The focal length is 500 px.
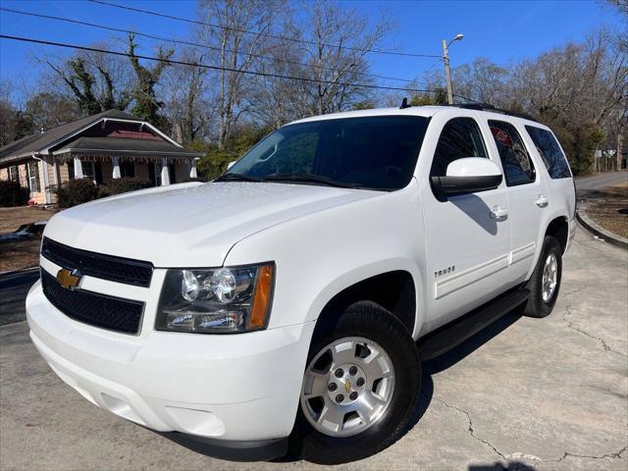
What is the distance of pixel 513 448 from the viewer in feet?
9.07

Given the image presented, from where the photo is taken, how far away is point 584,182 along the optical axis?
31.9 metres

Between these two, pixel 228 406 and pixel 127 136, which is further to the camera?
pixel 127 136

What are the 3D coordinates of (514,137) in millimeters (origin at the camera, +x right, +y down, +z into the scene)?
(1740, -847, 4367)

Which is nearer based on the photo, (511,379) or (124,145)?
(511,379)

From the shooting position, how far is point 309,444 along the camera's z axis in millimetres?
2443

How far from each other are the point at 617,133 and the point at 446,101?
33288 millimetres

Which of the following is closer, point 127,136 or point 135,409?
point 135,409

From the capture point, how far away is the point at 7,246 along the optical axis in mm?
11266

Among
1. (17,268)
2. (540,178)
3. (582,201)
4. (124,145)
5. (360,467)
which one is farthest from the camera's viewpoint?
(124,145)

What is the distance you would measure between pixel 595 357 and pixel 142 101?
139 ft

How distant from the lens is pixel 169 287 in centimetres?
204

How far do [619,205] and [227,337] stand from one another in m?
16.7

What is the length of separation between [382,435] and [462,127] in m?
2.19

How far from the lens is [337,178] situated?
315cm

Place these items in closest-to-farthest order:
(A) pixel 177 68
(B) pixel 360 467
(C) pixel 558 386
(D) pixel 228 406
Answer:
(D) pixel 228 406
(B) pixel 360 467
(C) pixel 558 386
(A) pixel 177 68

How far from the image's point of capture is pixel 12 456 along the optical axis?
9.04 ft

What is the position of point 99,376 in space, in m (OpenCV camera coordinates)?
(-0.93, 0.61, 2.18)

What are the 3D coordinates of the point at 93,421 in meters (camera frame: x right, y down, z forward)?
(-1.36, 1.14, 3.10)

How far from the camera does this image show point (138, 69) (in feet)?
132

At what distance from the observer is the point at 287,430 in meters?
2.17

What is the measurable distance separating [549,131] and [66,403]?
17.0ft

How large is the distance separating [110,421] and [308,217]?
75.2 inches
